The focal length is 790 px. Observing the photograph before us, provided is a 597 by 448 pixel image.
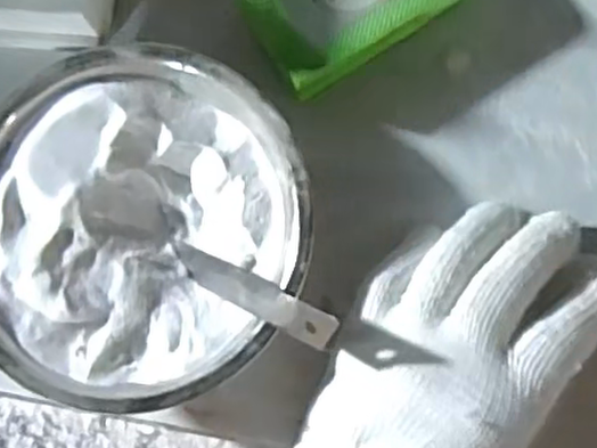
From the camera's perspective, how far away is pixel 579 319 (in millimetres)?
312

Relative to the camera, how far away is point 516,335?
0.313 meters

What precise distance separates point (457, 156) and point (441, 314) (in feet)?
0.270

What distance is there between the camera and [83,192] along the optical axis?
334mm

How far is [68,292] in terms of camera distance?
33.0 centimetres

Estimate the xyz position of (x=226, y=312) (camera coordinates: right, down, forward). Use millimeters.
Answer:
(-30, 37, 333)

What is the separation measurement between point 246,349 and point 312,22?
5.66 inches

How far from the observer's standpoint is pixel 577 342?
1.013 ft

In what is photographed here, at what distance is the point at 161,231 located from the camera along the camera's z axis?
347mm

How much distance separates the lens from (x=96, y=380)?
0.325m

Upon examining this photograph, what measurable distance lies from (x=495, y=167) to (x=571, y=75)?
0.056m

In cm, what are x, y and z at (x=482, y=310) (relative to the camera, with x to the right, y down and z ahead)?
(7.1, 3.3, 31.1)

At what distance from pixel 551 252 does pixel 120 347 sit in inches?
7.16

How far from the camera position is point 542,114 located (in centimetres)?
36.4

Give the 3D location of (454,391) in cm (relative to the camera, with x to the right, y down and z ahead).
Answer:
(5.7, 6.1, 29.5)

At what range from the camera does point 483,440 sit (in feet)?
0.946

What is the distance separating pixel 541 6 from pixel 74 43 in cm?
21.3
